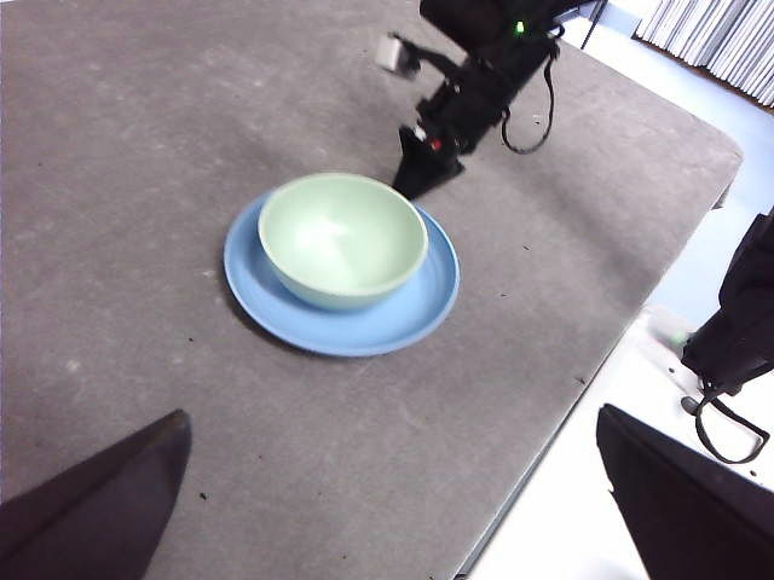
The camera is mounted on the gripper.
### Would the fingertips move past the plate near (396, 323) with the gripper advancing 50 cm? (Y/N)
Y

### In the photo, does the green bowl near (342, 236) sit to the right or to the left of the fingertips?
left

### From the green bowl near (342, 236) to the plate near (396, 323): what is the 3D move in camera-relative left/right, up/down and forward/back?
4.9 cm to the right, 7.8 cm down, 3.4 cm back

